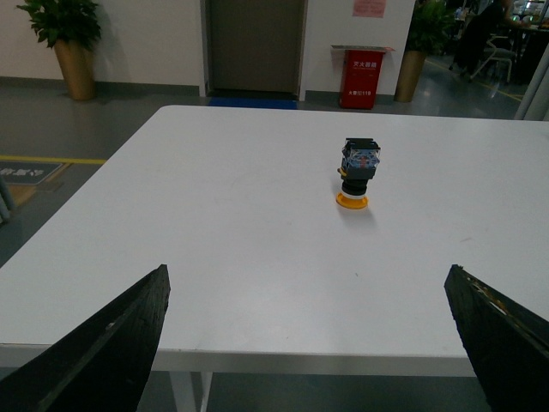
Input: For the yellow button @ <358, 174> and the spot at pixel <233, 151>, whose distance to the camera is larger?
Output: The spot at pixel <233, 151>.
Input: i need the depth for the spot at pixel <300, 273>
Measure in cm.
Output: Roughly 30.4 cm.
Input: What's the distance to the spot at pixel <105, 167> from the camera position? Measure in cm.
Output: Roughly 48.3 cm.
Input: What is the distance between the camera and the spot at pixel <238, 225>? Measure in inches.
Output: Roughly 14.4 in.
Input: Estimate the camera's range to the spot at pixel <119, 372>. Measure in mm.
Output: Roughly 75 mm.
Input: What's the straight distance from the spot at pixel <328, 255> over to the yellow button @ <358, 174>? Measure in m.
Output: Roughly 0.112 m.
